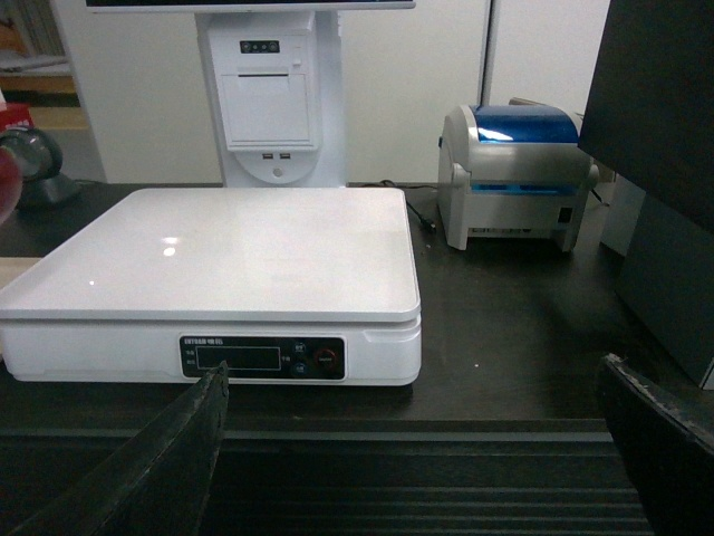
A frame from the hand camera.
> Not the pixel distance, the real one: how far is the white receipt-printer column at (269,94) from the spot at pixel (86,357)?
37.6 centimeters
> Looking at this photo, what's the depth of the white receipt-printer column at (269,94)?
57.4 centimeters
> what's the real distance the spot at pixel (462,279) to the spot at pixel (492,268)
5.2 centimeters
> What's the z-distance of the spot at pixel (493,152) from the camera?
56.0 centimeters
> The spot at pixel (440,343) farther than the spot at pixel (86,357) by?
8.0 centimeters
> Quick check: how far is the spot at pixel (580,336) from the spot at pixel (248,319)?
33.2 centimeters
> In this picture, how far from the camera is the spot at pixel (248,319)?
35.4 centimeters
